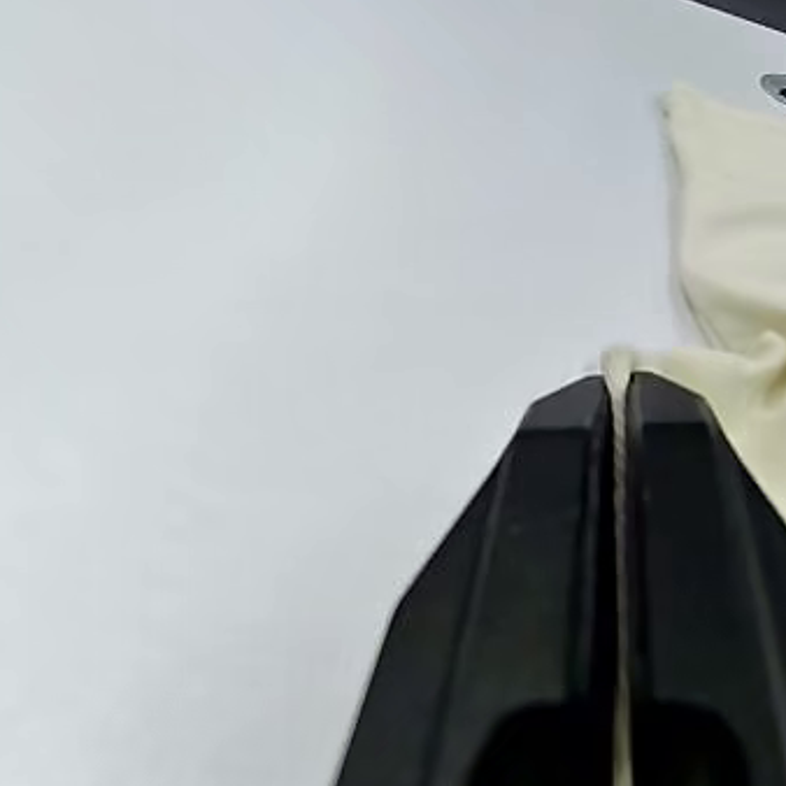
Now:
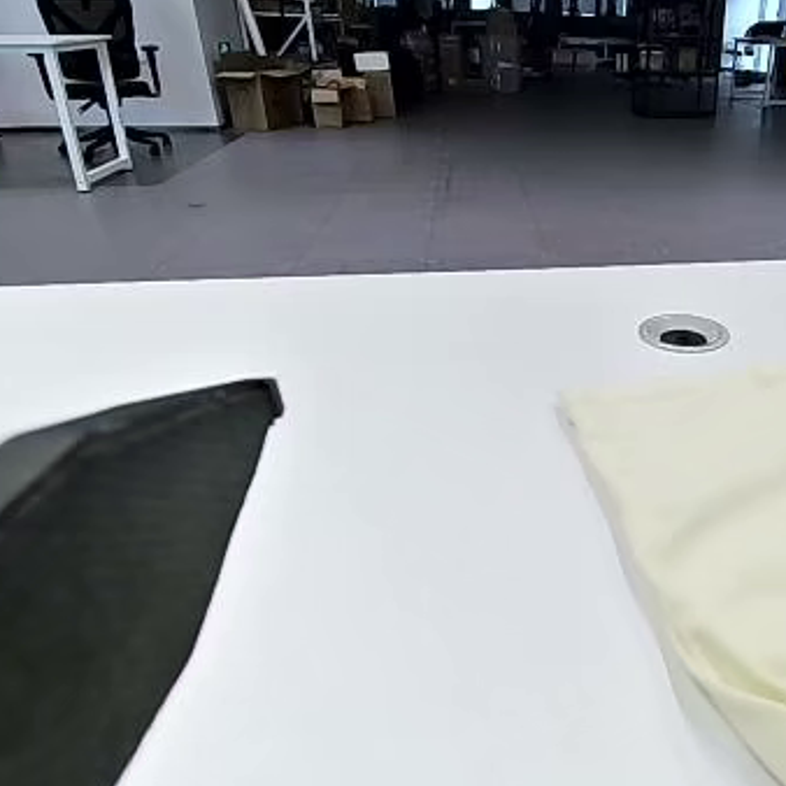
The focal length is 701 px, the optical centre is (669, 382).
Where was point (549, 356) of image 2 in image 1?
[667, 60]
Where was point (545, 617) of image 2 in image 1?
[588, 220]
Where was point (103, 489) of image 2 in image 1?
on the gripper
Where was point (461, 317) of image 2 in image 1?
out of view
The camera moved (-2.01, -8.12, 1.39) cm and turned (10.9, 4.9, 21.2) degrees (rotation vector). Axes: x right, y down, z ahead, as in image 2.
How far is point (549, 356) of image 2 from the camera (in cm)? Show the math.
Match in image 1: (667, 60)
Lens distortion: small
Corrected for the turn = (667, 60) rotated by (-10.9, -4.9, -21.2) degrees = (523, 237)
Disparity in y = 237 - 356 = -119 px
Pixels from centre = 237 - 382 = -145 px
Depth = (focal length * move down - pixels from centre * move ahead) / disparity = (701 * (-8.12) - (-145) * 1.39) / (-119) = (-5692.12 - (-201.55)) / (-119) = -5490.57 / (-119) = 46.1 cm
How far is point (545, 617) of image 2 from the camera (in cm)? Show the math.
Match in image 1: (588, 220)
Lens distortion: small
Corrected for the turn = (588, 220) rotated by (-10.9, -4.9, -21.2) degrees = (501, 402)
Disparity in y = 402 - 617 = -215 px
Pixels from centre = 402 - 382 = 20 px
Depth = (focal length * move down - pixels from centre * move ahead) / disparity = (701 * (-8.12) - 20 * 1.39) / (-215) = (-5692.12 - 27.8) / (-215) = -5719.92 / (-215) = 26.6 cm
